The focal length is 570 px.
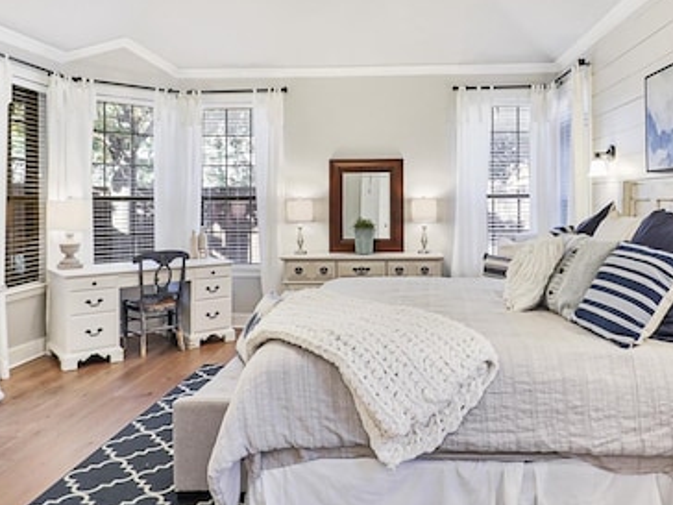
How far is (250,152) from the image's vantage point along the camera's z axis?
19.3ft

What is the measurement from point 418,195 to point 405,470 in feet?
12.2

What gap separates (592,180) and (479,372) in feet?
9.58

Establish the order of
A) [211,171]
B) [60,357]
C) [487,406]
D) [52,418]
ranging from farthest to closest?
[211,171] → [60,357] → [52,418] → [487,406]

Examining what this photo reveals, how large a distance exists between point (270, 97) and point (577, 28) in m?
2.90

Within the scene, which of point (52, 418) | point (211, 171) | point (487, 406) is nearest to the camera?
point (487, 406)

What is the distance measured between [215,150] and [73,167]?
1340mm

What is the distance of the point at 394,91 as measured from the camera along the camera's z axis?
218 inches

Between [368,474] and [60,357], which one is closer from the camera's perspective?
[368,474]

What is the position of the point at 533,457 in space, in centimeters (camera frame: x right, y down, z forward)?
(72, 73, 210)

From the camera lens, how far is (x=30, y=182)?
5007mm

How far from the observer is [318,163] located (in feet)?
18.8

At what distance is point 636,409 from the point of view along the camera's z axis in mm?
1970

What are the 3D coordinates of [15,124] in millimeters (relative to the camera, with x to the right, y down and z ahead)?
(-2570, -1052, 4780)

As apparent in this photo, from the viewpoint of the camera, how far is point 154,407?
3863 millimetres

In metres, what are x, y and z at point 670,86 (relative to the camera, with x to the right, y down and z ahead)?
(1.84, -0.91, 2.93)

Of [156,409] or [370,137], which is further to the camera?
[370,137]

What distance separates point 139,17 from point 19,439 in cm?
339

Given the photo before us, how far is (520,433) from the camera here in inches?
80.8

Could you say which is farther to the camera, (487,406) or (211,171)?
(211,171)

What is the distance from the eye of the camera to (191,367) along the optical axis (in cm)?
469

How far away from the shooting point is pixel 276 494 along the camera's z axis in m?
2.19

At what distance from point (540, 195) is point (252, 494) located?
4010mm
